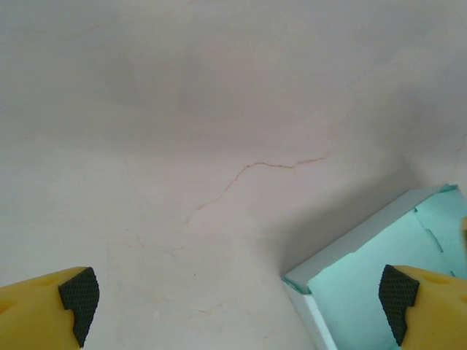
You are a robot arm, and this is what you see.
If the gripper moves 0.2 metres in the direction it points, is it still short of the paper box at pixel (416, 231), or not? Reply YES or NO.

NO

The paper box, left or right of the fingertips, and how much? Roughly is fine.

It's 0.16 metres right.

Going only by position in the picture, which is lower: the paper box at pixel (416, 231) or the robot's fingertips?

In the picture, the robot's fingertips appear lower than the paper box at pixel (416, 231).

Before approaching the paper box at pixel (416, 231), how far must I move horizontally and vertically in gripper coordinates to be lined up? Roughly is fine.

It's 0.16 metres right and 0.09 metres down in the gripper's frame.

